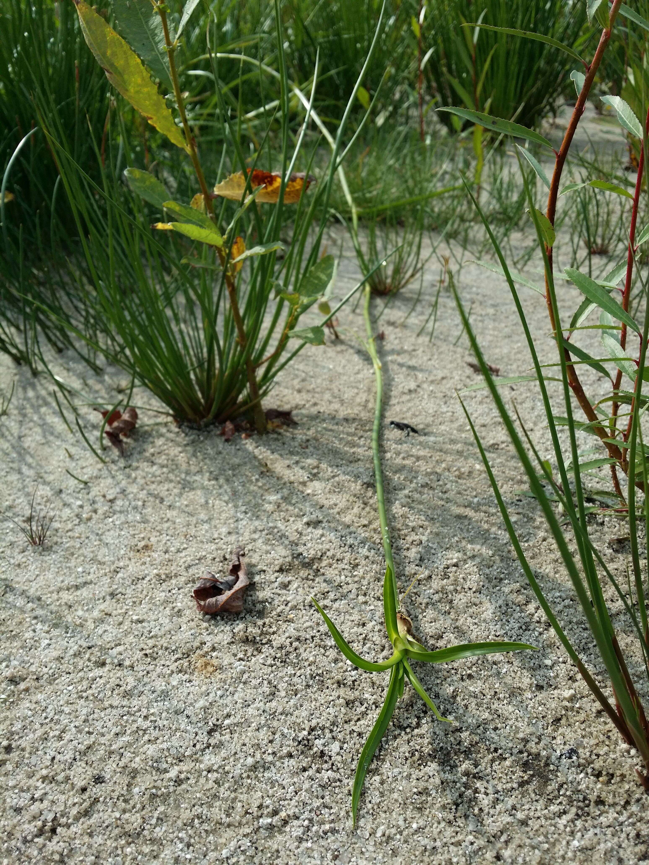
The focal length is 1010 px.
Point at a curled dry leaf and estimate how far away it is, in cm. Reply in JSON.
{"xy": [267, 186], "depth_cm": 45.1}
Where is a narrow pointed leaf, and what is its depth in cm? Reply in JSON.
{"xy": [375, 738], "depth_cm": 34.4}
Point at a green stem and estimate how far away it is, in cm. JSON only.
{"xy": [376, 444], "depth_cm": 47.5}
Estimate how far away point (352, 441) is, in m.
0.506
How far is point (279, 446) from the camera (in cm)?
50.5
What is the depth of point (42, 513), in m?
0.467
